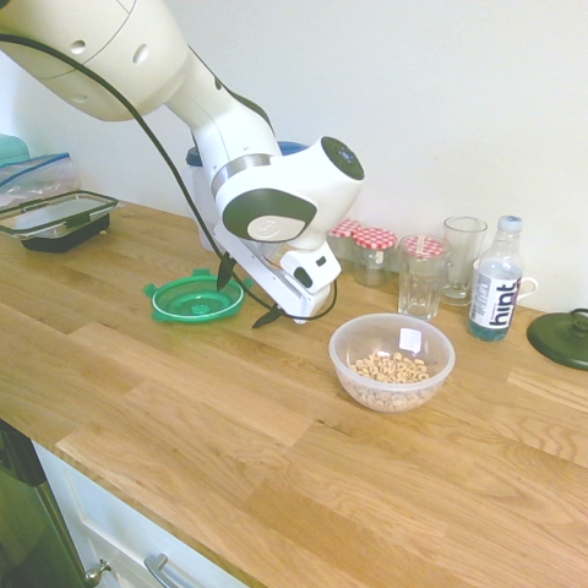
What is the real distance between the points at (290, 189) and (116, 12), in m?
0.255
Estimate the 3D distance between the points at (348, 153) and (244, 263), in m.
0.243
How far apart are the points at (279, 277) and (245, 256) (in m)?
0.064
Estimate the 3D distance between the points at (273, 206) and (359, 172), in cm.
11.8
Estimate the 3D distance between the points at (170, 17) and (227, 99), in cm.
19.2
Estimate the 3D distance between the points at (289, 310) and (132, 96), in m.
0.410
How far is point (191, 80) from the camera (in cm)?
49.1
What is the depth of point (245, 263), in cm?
72.5
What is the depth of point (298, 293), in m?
0.693
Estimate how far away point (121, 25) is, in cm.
31.7
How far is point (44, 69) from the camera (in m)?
0.325
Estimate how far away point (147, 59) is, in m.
0.339
